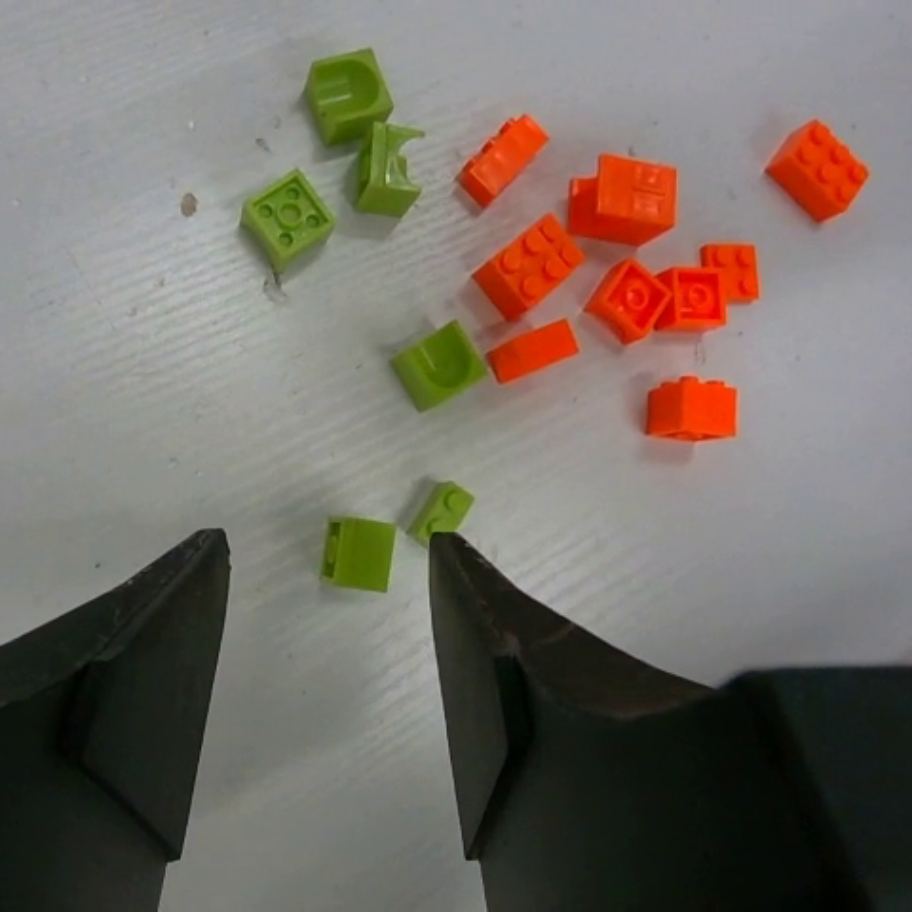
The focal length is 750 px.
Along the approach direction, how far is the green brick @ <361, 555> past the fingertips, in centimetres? 0.9 centimeters.
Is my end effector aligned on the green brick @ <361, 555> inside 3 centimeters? Yes.
